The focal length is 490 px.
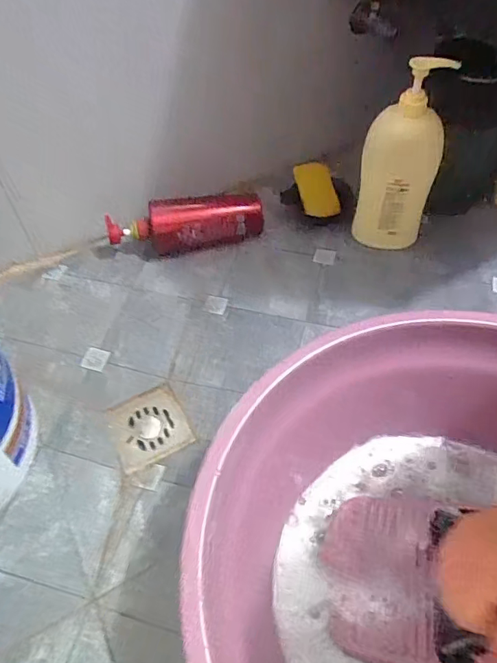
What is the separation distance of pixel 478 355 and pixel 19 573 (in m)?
0.563

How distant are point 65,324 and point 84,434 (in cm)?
19.7

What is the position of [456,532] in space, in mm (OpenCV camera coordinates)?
(172, 167, 404)

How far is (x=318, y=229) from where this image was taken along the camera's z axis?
0.846 m

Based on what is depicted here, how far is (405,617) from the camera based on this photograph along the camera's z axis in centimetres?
45.2

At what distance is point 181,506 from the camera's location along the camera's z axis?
0.583 m

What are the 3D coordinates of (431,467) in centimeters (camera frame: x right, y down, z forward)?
(21.3, 15.9, 56.8)

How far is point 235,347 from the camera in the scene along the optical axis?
0.720 metres

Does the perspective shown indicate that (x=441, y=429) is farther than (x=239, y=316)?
No

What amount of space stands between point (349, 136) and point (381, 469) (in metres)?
0.580

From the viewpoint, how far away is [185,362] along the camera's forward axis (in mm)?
714

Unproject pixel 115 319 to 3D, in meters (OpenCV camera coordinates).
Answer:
(-0.209, -0.019, 0.765)

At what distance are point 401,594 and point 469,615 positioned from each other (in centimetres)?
12.4

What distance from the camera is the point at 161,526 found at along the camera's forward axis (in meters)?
0.568

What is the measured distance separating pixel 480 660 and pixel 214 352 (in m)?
0.469

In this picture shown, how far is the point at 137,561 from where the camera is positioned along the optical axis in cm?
54.3

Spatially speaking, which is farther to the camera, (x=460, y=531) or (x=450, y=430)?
(x=450, y=430)

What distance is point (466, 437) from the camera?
1.937 ft

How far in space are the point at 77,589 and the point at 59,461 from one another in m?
0.159

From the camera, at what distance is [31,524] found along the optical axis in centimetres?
57.7

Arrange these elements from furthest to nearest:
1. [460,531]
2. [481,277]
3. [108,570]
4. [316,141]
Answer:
[316,141] > [481,277] > [108,570] > [460,531]

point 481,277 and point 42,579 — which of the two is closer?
point 42,579

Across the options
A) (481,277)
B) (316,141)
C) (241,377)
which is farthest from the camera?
(316,141)
